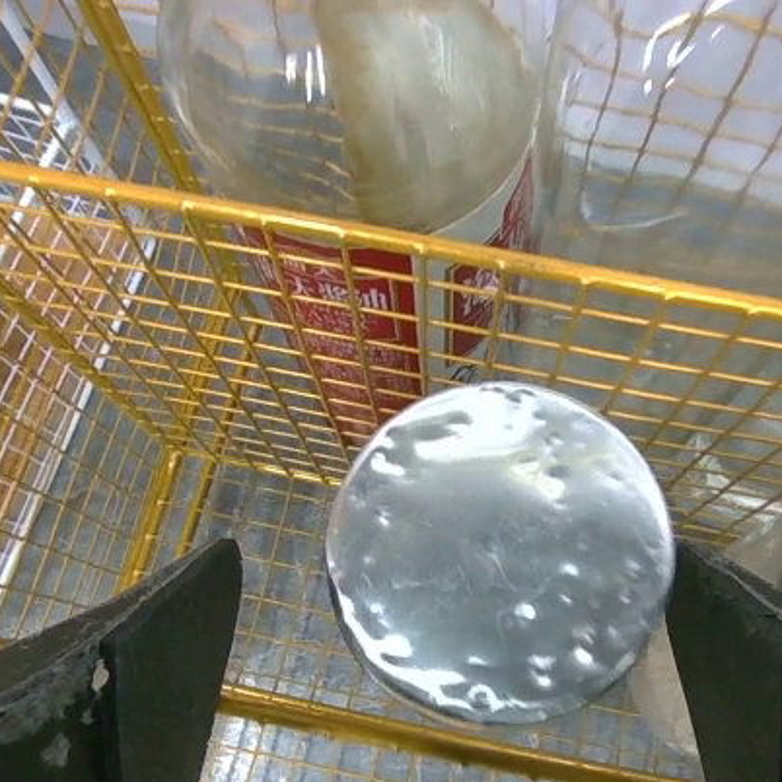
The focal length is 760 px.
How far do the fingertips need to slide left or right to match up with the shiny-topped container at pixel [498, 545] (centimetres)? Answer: right by 0.8
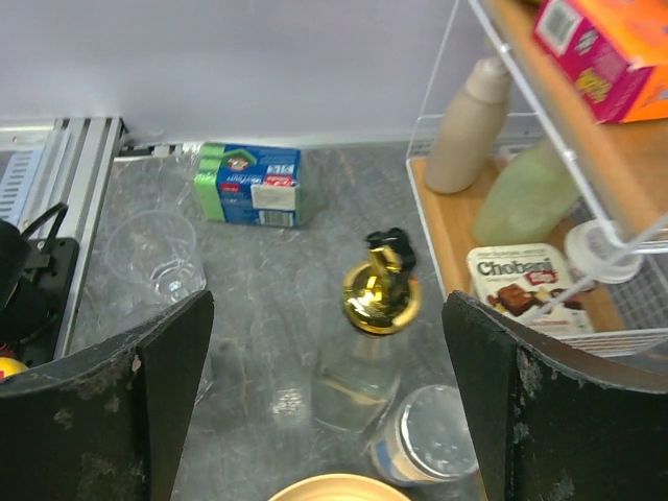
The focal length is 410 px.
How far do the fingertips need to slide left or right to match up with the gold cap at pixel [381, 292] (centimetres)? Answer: right by 2.3
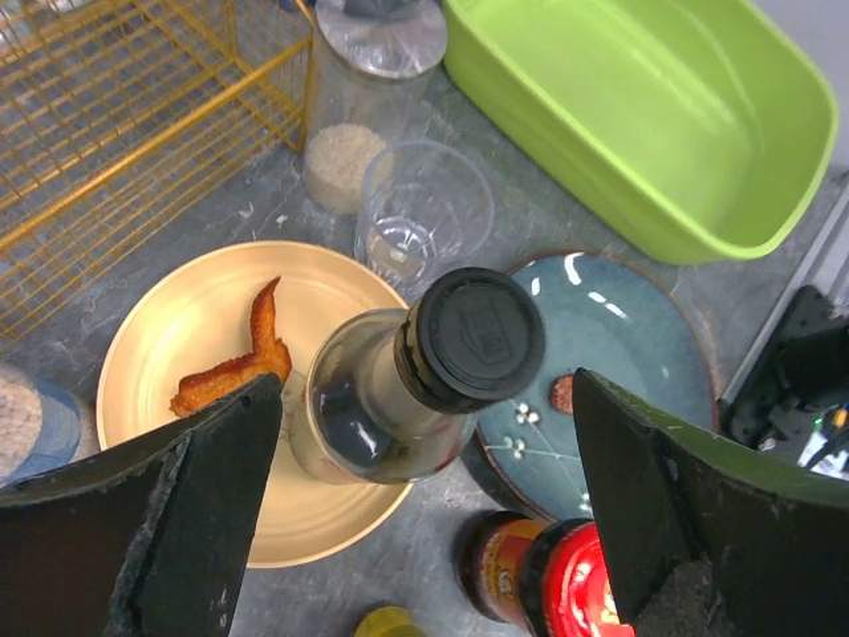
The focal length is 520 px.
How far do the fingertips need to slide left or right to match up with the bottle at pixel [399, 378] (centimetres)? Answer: left by 0.6
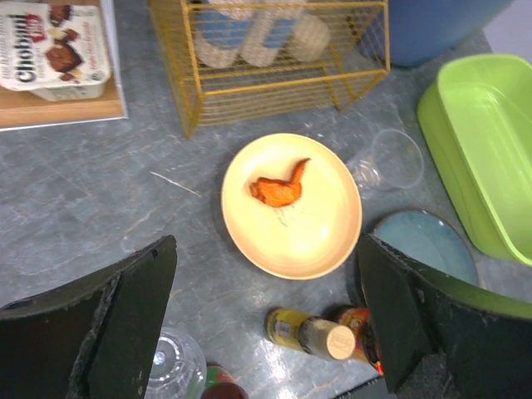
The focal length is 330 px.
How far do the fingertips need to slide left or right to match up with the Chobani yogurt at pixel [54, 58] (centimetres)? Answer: left by 23.3
